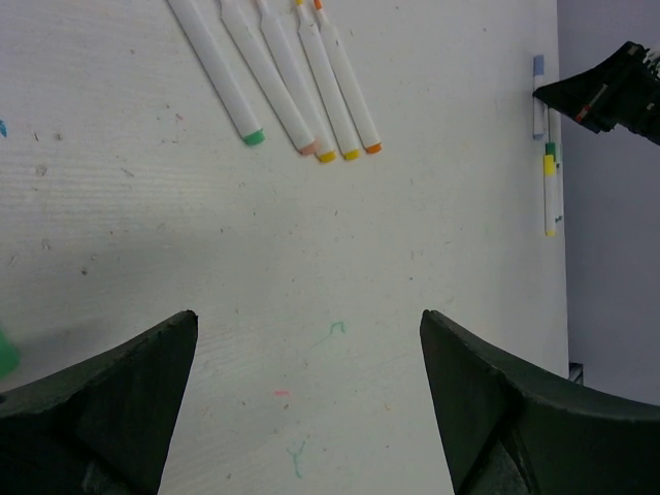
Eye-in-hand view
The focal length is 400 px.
pixel (633, 144) depth from viewpoint:
632 mm
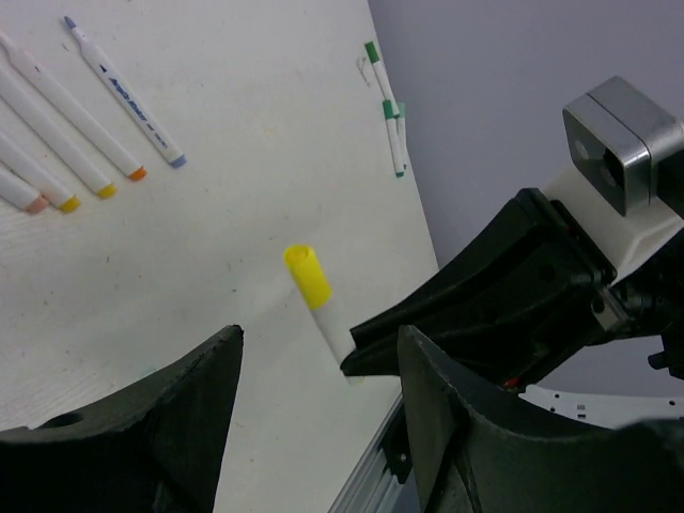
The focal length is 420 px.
pixel (267, 25) depth from viewpoint:
438 mm
